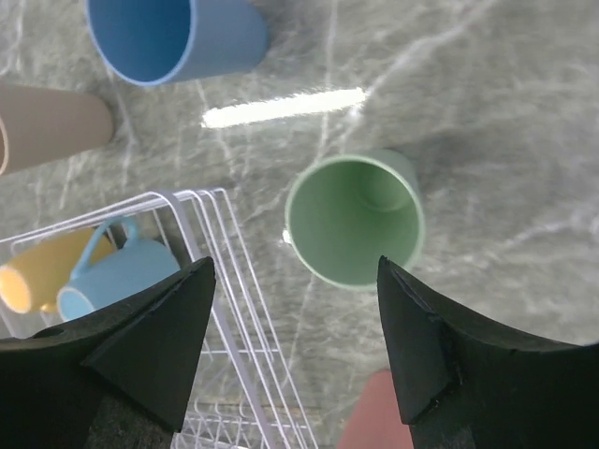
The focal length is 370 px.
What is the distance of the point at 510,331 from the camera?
0.253 feet

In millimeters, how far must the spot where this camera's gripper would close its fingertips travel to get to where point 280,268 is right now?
264

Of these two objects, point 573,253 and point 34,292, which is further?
point 34,292

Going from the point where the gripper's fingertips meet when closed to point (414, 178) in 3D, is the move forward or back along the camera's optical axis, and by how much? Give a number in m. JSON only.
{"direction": "forward", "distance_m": 0.121}

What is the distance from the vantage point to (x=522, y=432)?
2.07 inches

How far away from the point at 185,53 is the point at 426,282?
0.929 feet

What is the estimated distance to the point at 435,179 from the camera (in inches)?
12.73

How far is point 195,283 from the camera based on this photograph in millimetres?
124

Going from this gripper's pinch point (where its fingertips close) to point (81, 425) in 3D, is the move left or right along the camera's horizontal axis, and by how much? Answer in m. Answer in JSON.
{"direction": "left", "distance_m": 0.036}

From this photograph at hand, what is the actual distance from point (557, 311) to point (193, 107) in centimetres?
40.1

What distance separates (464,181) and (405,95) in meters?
0.090

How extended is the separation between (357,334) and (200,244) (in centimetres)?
21.0

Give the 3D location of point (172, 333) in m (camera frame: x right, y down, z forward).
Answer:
(-0.038, 0.032, 0.104)

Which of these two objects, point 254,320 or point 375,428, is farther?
point 254,320

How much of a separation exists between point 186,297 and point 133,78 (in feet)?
0.652

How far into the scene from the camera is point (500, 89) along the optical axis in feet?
0.936

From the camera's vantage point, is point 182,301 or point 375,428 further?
point 375,428

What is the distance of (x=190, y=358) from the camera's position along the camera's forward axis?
0.119 meters

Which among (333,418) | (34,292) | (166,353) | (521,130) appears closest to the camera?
(166,353)

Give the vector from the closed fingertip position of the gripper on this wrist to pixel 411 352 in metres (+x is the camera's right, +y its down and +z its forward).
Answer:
(0.033, 0.016, -0.052)

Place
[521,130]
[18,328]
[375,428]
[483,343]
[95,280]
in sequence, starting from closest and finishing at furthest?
[483,343] < [521,130] < [375,428] < [95,280] < [18,328]

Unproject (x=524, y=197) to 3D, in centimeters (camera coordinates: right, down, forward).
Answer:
(18.2, -2.0, 30.3)

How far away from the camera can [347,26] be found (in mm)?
309

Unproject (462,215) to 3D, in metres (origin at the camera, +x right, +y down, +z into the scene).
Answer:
(0.139, -0.006, 0.325)

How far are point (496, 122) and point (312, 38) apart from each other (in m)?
0.171

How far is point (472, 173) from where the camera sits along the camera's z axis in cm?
31.1

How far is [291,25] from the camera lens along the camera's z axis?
32.4cm
